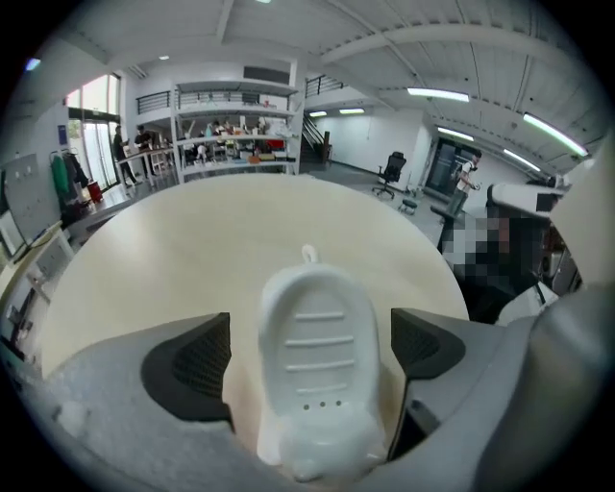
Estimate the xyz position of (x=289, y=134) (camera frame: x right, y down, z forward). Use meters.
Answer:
(-0.321, -1.762, 2.017)

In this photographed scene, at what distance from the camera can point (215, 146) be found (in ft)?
13.52

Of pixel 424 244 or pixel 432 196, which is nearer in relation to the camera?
pixel 424 244

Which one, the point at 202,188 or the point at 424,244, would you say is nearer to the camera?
the point at 424,244

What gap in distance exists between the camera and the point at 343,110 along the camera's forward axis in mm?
4367

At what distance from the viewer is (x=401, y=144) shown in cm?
358.9

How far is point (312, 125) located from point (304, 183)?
20.156ft

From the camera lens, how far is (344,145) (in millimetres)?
5027

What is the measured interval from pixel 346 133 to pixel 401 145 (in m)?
2.19

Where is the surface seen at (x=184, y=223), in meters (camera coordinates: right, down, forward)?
(-0.316, -0.048, 0.297)

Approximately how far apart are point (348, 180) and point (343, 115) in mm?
3079

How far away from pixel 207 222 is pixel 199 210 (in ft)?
0.28

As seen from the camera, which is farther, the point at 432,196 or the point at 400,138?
the point at 432,196

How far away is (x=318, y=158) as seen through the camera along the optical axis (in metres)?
5.15

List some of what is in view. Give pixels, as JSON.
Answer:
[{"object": "soap dish", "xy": [322, 361]}]

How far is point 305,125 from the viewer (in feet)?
16.43

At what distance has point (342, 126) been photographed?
15.461 feet

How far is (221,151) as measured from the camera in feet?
14.21
